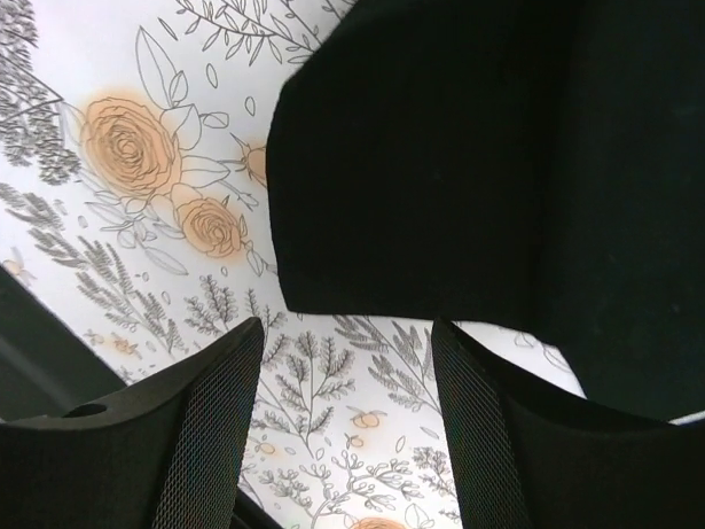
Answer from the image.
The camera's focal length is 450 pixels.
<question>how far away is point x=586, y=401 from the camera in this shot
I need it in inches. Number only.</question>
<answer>3.2</answer>
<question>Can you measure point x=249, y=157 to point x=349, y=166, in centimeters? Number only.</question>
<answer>3.7</answer>
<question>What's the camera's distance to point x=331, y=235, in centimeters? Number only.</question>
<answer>17.0</answer>
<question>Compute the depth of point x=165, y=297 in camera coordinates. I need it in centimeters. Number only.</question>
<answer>20.7</answer>
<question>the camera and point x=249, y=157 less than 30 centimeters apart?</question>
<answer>Yep.</answer>
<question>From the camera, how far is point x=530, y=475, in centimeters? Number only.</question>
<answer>6.7</answer>
